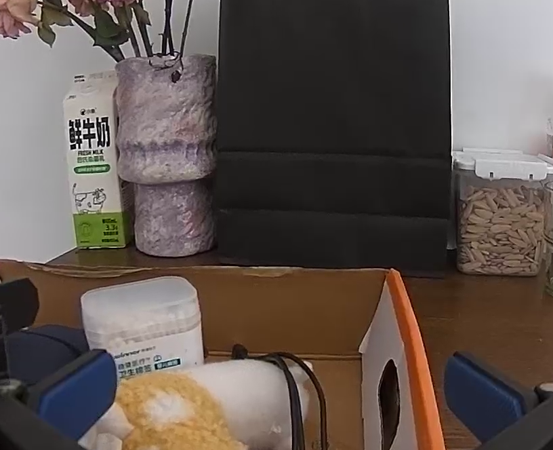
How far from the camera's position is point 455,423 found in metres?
0.283

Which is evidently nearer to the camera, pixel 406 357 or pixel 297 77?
pixel 406 357

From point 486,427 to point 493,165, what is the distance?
17.01 inches

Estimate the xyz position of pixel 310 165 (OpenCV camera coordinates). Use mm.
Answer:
(36, -63, 538)

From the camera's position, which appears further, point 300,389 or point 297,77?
point 297,77

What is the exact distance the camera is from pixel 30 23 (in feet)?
1.658

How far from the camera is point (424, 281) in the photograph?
20.37 inches

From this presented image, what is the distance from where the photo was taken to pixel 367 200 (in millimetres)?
528

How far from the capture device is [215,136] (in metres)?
0.605

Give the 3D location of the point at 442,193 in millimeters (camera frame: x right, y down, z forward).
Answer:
(171, -33, 499)

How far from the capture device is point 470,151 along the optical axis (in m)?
0.567

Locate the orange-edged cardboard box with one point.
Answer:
(407, 356)

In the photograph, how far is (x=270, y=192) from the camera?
1.821 feet

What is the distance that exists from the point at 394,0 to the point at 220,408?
1.395 feet

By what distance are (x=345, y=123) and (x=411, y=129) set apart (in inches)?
2.73

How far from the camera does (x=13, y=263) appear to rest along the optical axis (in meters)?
0.384

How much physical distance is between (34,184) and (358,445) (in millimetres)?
720

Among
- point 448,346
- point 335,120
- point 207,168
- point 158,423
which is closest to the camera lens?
point 158,423
